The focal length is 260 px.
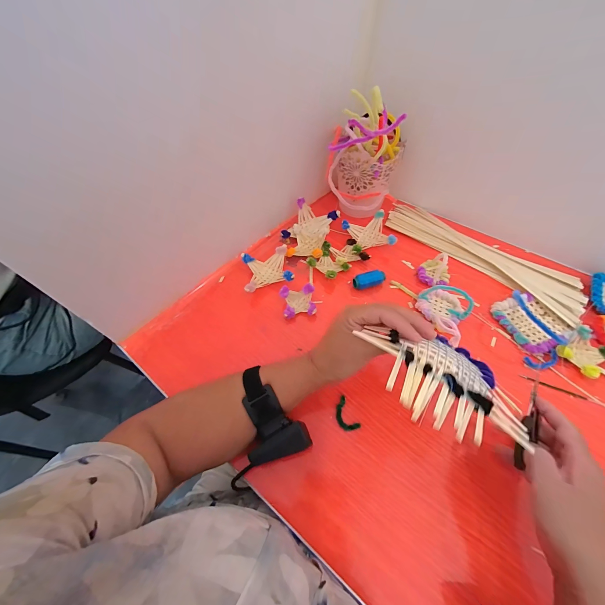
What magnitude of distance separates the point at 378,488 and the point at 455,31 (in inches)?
29.36

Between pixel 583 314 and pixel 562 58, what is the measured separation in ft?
1.358

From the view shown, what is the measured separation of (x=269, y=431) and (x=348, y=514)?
0.407 feet

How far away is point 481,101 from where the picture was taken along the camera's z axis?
0.499 metres

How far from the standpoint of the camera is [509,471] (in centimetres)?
30.2

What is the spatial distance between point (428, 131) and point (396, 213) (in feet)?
0.583

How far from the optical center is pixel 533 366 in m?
0.373

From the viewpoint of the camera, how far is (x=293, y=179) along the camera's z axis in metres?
0.560

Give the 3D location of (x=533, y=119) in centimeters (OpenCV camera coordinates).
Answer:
(40.9, -32.4, 46.7)

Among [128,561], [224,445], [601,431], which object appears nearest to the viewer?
[128,561]

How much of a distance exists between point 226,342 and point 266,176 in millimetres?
330

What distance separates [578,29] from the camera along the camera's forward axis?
0.409m

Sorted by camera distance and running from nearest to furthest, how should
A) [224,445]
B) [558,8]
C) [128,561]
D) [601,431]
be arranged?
[128,561], [224,445], [601,431], [558,8]

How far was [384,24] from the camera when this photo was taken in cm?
48.1

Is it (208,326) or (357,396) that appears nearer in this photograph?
(357,396)

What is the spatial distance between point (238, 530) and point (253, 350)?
9.14 inches

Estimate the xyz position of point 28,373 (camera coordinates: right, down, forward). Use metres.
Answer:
(-0.658, 0.171, 0.634)

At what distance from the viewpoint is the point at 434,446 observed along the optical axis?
1.070 feet

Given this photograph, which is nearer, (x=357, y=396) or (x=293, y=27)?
(x=357, y=396)

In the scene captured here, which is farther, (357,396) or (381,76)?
(381,76)

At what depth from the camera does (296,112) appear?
50.5 centimetres

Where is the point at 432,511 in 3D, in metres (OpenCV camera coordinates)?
(0.145, 0.235, 0.297)

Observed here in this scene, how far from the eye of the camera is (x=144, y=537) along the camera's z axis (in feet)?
0.536
